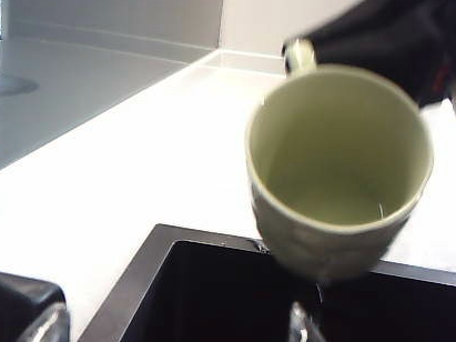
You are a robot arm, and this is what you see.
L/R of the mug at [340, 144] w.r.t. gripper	right
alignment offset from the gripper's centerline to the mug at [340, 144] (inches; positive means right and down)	(3.0, 3.1)
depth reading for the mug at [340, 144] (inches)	11.9
